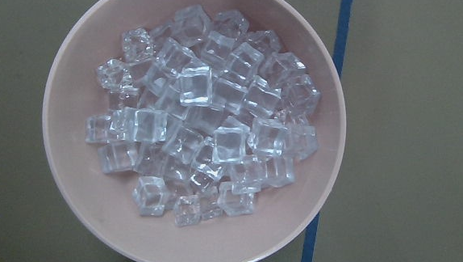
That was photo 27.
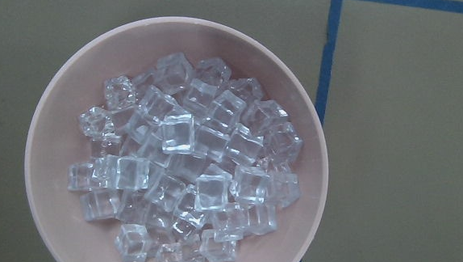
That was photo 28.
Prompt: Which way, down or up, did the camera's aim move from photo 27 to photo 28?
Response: up

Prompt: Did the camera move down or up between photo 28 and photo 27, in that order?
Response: down

